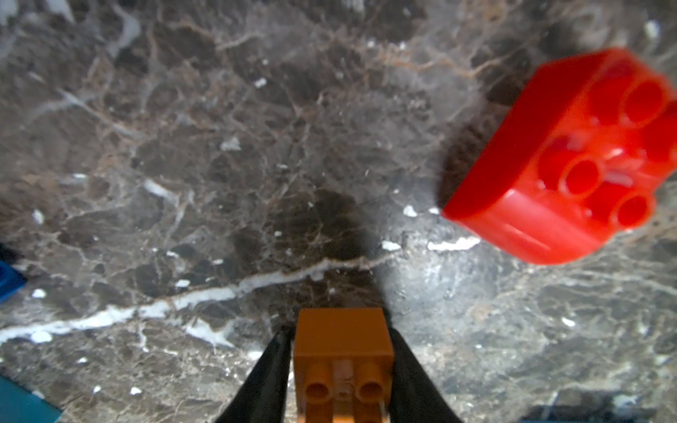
In image terms, is the red brick at (564,161) left of the end effector?
=> nope
In the wrist camera's image, what's the vertical gap between the red brick at (564,161) and the gripper's pointing direction?
=> up by 72 millimetres
how far is the orange brick at (342,340) away from the gripper tips
=> roughly 19 millimetres
What's the z-distance of the red brick at (564,161) from the camera?
=> roughly 52 millimetres
